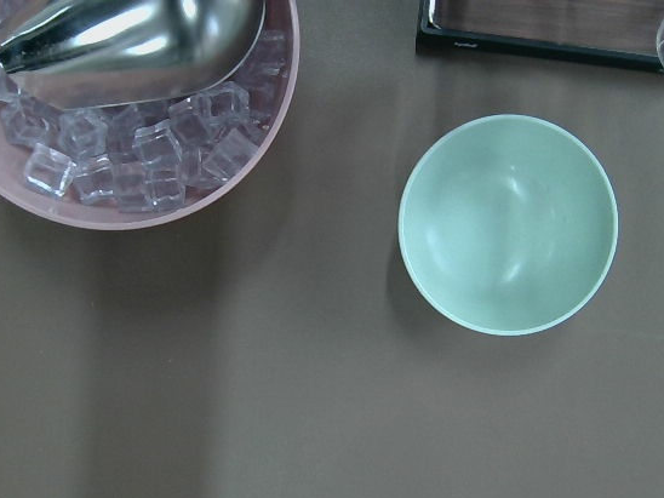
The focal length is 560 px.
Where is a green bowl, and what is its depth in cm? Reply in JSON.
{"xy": [508, 224], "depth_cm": 39.2}
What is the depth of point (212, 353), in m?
0.396
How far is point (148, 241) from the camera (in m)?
0.393
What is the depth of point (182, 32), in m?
0.285
